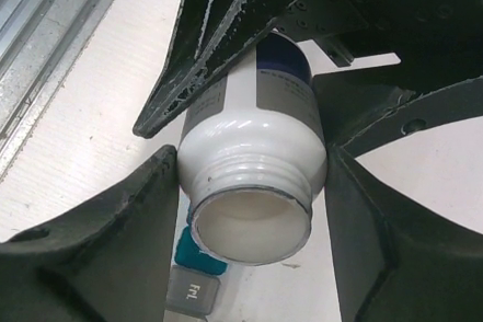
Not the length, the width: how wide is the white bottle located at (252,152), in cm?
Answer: It's about 4.5 cm across.
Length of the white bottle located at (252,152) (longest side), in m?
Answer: My estimate is 0.064 m.
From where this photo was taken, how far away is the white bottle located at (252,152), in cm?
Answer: That's 12.3 cm.
